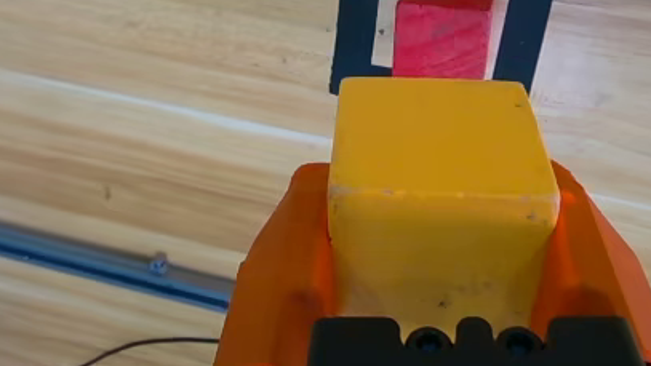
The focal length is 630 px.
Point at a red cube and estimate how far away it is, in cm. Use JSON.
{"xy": [442, 31], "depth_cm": 26.3}
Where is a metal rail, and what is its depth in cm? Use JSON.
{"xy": [51, 253], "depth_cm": 40.3}
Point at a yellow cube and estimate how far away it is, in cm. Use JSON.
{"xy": [440, 173], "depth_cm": 12.4}
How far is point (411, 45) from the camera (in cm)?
26.8
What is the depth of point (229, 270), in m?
0.399
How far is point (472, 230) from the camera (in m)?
0.122
